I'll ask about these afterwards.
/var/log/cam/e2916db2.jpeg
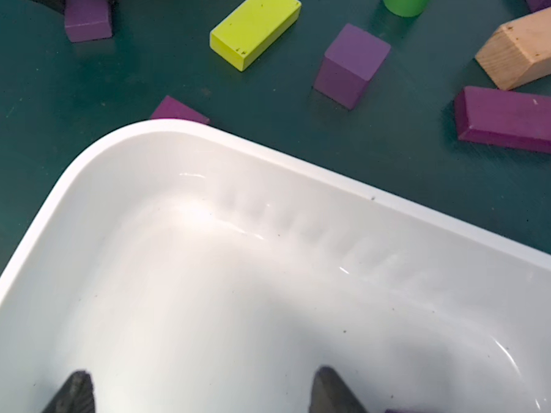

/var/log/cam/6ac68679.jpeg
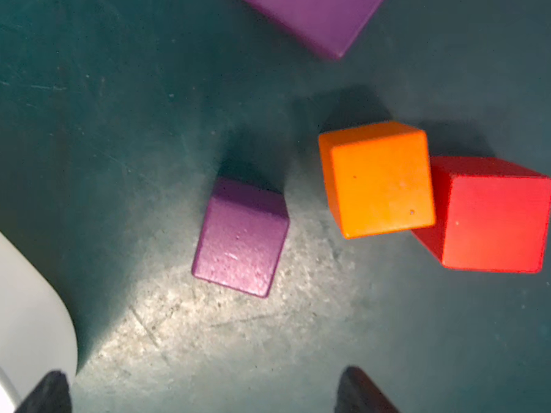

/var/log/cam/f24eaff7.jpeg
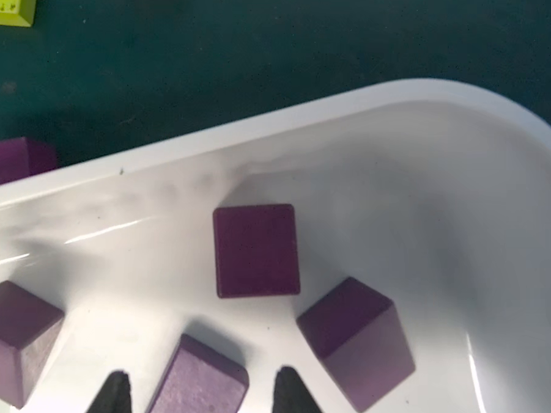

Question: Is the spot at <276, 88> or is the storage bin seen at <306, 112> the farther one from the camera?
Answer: the spot at <276, 88>

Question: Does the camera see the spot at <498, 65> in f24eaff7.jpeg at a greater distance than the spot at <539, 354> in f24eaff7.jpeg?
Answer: yes

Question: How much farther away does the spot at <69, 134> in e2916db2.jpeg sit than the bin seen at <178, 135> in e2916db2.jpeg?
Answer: about 2.2 inches

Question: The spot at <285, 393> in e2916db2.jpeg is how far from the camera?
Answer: about 8.3 inches

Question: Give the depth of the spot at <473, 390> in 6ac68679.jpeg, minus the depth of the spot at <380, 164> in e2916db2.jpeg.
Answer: -2.7 inches

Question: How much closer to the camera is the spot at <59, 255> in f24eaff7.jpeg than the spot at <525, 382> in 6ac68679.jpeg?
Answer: 1.3 inches

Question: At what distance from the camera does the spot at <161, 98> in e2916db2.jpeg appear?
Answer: about 10.1 inches

